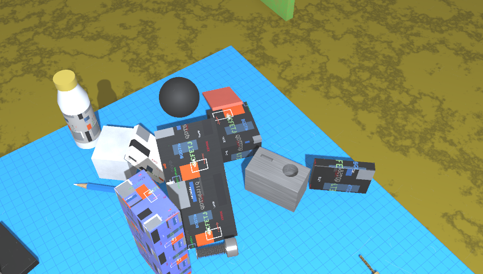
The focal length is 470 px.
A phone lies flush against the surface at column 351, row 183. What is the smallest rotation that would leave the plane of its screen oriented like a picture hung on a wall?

0 deg

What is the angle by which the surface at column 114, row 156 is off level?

0 deg

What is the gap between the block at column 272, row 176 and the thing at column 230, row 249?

3 inches

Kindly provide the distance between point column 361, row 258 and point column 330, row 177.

5 inches

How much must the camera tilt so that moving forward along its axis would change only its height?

38 deg

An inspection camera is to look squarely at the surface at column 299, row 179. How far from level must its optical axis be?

90 deg

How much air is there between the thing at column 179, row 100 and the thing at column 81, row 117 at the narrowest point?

4 inches

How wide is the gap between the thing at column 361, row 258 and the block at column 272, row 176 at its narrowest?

4 inches

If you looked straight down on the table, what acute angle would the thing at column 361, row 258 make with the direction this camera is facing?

33 deg

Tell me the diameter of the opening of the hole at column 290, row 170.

1 inch

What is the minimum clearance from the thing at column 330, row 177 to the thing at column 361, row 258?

4 inches

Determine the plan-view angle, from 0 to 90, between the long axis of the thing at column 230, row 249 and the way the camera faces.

78 deg

